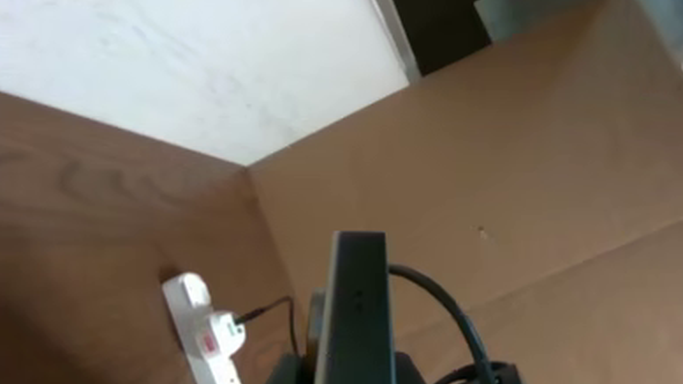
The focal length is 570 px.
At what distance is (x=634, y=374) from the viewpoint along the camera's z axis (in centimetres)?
88.7

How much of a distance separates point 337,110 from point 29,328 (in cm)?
66.8

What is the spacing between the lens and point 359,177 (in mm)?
1060

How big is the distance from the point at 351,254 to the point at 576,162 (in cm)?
93.2

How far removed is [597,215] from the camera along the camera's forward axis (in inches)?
36.58

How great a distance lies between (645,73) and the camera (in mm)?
929

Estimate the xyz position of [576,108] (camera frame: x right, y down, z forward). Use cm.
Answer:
(39.7, -14.1, 95.6)

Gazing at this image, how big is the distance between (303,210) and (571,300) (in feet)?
1.62

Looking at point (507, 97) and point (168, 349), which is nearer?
point (168, 349)

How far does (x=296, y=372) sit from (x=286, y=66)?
70.9 cm

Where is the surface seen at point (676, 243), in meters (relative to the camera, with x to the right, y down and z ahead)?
(0.528, 0.082, 0.889)

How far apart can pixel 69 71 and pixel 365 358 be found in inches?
22.78

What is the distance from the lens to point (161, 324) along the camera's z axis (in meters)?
0.64

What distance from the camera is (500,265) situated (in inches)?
38.11

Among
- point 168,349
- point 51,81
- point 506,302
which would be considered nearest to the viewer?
point 51,81

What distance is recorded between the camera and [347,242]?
0.352 ft

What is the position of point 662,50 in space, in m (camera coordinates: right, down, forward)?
(0.530, -0.234, 0.927)

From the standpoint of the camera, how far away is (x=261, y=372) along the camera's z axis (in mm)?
819

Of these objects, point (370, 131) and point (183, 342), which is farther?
point (370, 131)

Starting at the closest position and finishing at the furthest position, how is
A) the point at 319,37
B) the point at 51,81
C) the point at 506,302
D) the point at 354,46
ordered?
the point at 51,81, the point at 319,37, the point at 354,46, the point at 506,302

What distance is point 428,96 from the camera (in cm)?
103.6

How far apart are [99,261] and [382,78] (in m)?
0.56

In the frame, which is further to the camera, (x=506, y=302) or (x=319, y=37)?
(x=506, y=302)
